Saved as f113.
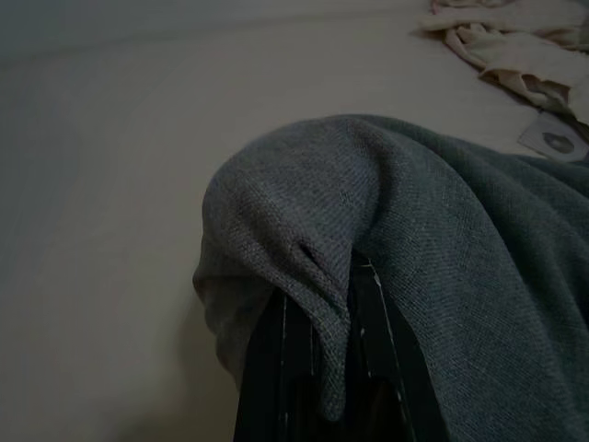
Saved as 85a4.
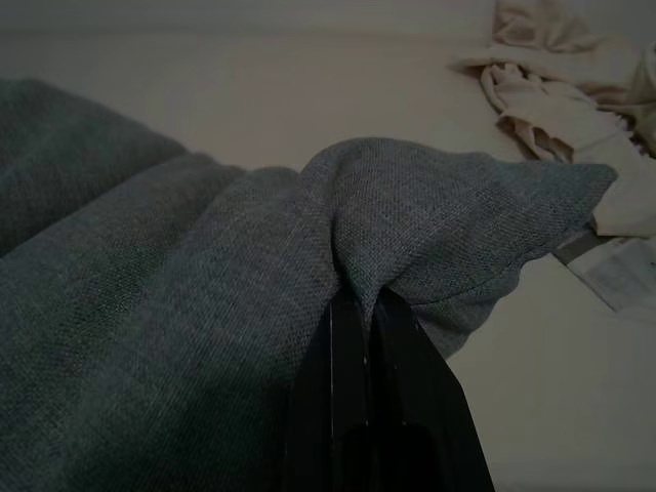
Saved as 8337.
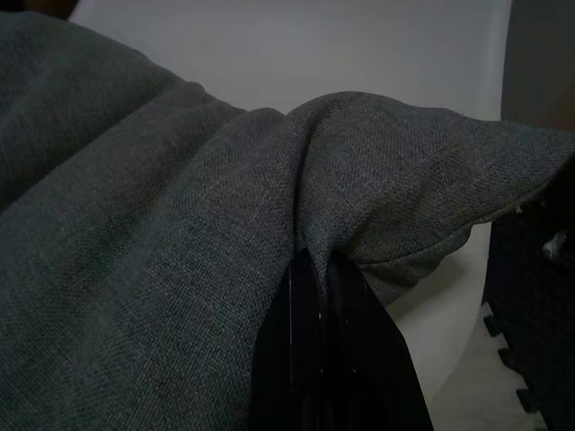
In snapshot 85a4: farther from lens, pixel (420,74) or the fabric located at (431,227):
pixel (420,74)
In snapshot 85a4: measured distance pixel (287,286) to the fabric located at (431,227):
1.4in
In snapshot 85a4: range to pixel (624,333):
17.2in
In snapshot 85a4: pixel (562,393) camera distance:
15.1in
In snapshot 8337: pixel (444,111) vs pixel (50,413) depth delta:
1.4in
